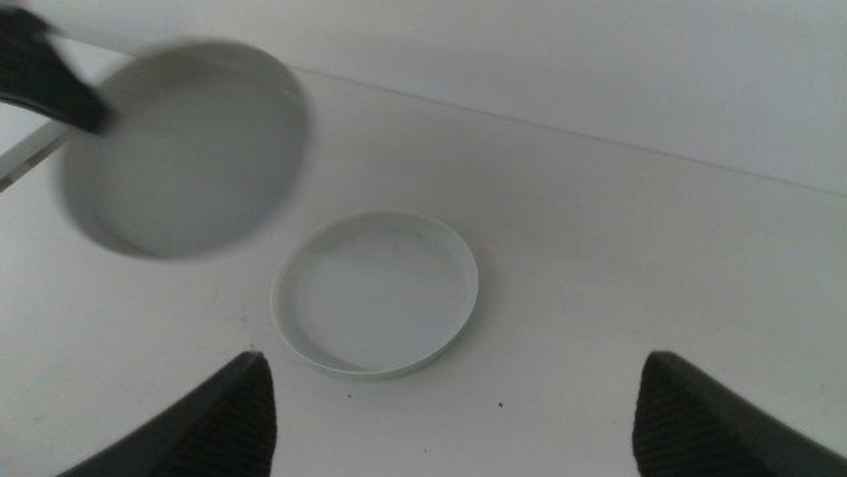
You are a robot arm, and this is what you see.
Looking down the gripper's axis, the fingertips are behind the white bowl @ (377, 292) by 15.8 inches.
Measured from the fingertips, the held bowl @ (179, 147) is 14.7 inches away.
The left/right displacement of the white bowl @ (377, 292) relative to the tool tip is 2.0 inches left.
